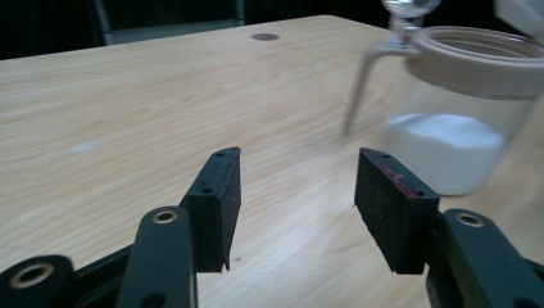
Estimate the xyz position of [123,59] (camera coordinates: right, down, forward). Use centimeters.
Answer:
(-20.7, -13.2, 38.6)

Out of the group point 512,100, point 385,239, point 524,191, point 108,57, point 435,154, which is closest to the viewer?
point 385,239

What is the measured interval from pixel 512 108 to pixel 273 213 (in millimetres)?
148

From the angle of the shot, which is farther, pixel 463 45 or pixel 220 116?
pixel 220 116

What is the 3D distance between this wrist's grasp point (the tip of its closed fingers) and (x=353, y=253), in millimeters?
74

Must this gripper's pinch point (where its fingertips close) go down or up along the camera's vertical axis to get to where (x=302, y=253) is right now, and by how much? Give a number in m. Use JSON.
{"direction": "down", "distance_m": 0.048}

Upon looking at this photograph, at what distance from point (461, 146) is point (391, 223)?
126 millimetres

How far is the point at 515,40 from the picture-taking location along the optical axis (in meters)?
0.179

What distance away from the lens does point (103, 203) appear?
180 mm

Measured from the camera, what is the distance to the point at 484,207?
0.615 ft

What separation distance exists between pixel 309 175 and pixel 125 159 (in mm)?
143

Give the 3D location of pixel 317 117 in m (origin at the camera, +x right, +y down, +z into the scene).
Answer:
(0.045, -0.037, 0.275)

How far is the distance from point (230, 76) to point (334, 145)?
0.180 m

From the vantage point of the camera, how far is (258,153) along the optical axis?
228mm

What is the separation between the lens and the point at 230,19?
171.3cm

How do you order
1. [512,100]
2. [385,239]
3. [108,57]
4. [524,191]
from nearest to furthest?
[385,239] → [512,100] → [524,191] → [108,57]

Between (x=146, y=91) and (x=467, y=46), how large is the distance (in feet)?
0.982

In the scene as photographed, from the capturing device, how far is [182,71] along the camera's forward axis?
14.17 inches

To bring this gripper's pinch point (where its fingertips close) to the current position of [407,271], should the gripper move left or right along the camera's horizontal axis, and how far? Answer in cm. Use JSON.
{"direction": "right", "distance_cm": 2.8}

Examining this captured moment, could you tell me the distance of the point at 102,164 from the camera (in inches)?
8.28

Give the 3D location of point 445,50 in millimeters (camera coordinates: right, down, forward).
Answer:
(95, -57, 151)

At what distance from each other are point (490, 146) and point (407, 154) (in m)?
0.047

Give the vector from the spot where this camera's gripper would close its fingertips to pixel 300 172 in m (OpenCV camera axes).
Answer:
(0.012, 0.006, 0.097)

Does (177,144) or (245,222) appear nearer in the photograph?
(245,222)

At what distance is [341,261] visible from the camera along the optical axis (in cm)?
15.3

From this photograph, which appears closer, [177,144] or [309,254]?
[309,254]

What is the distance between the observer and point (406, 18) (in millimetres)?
161
